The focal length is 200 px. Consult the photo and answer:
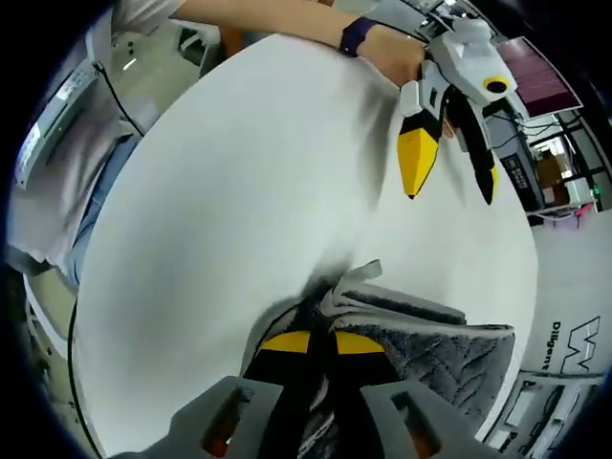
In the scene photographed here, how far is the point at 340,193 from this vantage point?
0.159 metres

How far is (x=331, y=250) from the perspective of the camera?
0.493 feet

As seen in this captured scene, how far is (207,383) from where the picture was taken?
0.337ft

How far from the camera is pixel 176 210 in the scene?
0.368 feet

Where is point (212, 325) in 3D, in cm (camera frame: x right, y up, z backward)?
(-6.8, -5.7, -11.3)

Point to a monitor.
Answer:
(544, 86)

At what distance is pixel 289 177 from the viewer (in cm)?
14.5

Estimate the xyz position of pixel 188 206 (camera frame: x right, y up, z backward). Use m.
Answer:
(-0.086, 0.022, -0.116)

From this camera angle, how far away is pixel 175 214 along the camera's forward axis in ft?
0.367

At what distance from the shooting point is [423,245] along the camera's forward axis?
19.0cm

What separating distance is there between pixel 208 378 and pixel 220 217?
0.116m

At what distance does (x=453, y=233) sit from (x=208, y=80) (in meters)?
0.321

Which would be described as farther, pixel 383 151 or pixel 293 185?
pixel 383 151

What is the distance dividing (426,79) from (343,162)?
110 millimetres

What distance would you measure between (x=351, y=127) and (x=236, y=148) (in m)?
0.109

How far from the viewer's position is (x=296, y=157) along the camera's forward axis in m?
0.149

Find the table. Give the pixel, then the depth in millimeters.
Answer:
(220, 221), 123 millimeters

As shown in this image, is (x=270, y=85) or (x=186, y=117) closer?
(x=186, y=117)

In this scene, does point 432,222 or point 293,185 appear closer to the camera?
point 293,185
